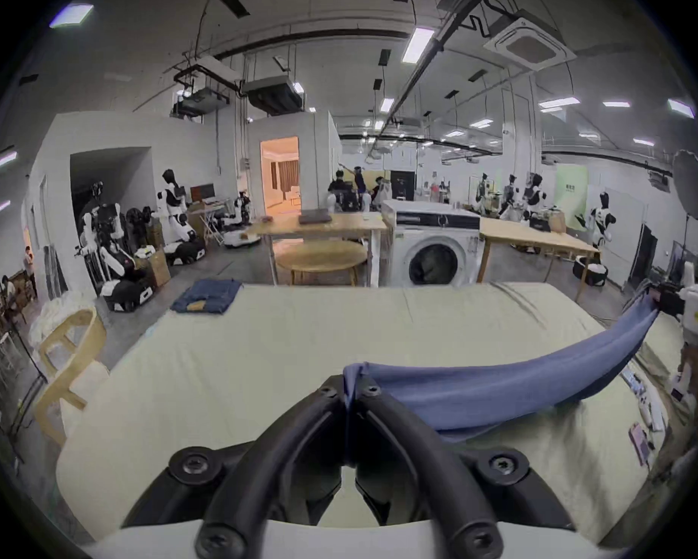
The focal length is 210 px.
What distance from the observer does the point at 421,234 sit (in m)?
1.231

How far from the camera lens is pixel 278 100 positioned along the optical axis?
12.238ft

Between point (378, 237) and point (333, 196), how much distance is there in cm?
140.9

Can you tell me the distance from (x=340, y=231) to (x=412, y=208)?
481mm

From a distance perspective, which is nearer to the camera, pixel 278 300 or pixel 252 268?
pixel 278 300

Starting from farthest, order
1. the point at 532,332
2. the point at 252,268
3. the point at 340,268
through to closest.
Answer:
1. the point at 252,268
2. the point at 340,268
3. the point at 532,332

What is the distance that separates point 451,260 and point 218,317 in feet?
4.514

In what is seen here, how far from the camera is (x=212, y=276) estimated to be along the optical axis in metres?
2.420

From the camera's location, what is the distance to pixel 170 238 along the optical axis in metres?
3.279

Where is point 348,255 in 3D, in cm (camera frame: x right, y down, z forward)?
(-0.4, -18.8, 169.0)

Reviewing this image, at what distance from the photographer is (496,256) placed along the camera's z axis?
10.221 feet

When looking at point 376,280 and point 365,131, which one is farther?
point 365,131

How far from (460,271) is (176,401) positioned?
1.602m

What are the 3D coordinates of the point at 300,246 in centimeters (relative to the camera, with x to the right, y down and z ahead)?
(-45.0, -30.8, 193.6)

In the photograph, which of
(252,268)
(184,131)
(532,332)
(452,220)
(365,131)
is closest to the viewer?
(532,332)

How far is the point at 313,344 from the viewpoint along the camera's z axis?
1.938 ft

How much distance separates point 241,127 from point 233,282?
5.979 m

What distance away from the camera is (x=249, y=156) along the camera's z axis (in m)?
5.082

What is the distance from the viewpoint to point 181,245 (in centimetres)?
262.2

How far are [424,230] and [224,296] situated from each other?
1115 mm

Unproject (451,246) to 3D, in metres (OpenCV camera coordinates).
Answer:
(0.659, -0.211, 1.271)

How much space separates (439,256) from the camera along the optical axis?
4.402 feet

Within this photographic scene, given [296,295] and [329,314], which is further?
[296,295]
